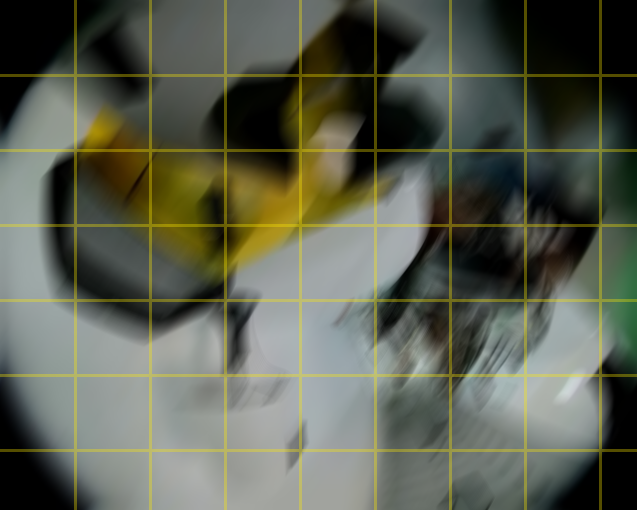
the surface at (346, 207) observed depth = 14.8 cm
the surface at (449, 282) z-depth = 10.8 cm
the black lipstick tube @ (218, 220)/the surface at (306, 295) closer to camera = the black lipstick tube @ (218, 220)
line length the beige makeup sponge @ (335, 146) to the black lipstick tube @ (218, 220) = 14.1 cm
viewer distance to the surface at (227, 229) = 15.3 cm
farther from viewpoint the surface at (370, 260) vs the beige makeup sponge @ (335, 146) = the surface at (370, 260)
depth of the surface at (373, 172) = 7.2 cm
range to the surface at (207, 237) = 16.4 cm
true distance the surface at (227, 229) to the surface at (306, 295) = 26.5 cm
